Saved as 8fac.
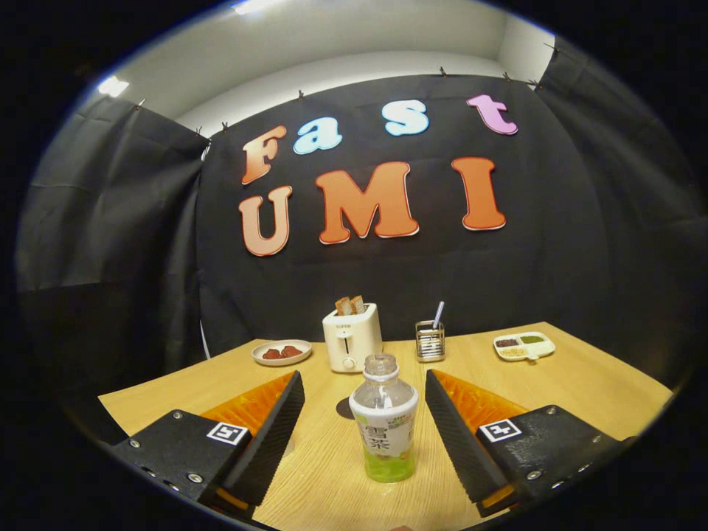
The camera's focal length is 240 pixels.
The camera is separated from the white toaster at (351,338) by 51.1 cm.
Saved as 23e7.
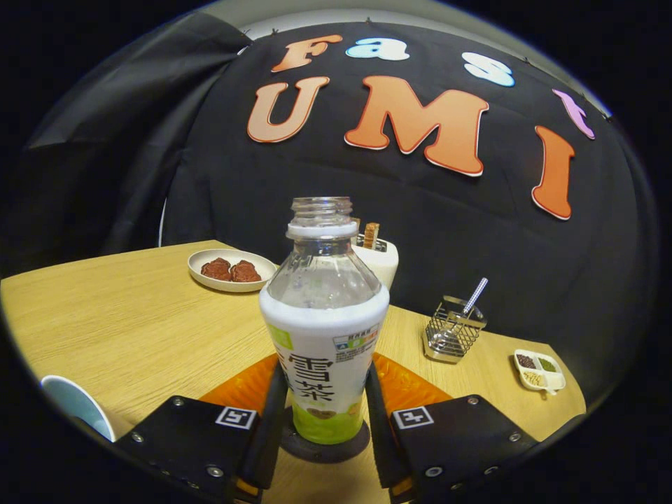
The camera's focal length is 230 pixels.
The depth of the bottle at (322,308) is 7.9 cm.
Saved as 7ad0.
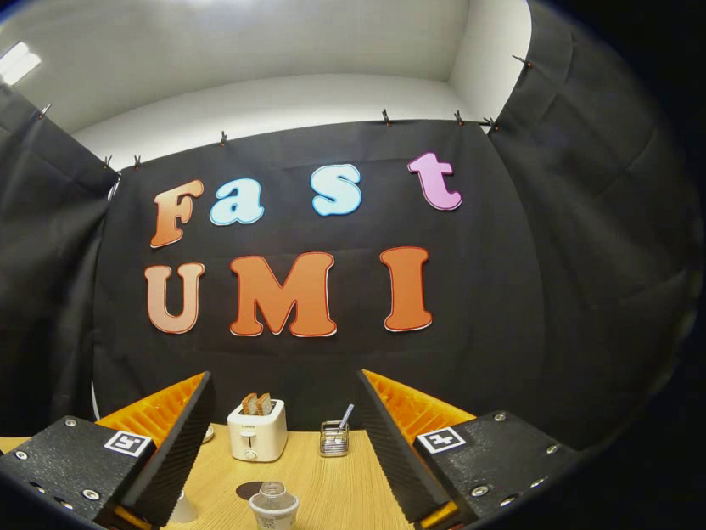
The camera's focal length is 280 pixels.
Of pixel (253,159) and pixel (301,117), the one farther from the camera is pixel (301,117).
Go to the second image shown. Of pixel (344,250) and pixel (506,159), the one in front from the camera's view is pixel (344,250).
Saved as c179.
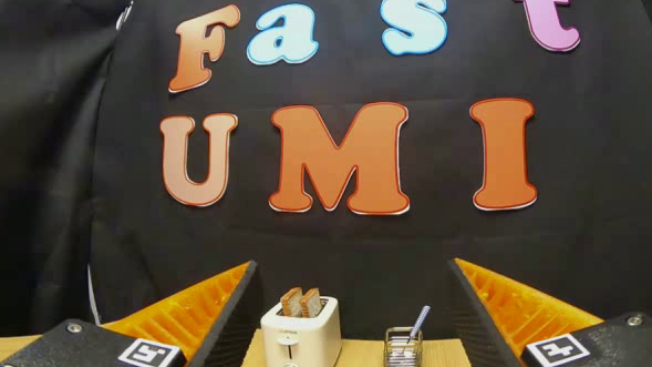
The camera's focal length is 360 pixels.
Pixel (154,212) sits 95.7 cm from the camera.
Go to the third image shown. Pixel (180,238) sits 86.2 cm from the camera.
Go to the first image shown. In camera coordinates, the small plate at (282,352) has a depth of 63.0 cm.
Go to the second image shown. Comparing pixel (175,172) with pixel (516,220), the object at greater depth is pixel (175,172).
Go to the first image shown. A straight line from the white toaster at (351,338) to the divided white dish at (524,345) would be 39.8 cm long.
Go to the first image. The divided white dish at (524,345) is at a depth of 40.9 cm.
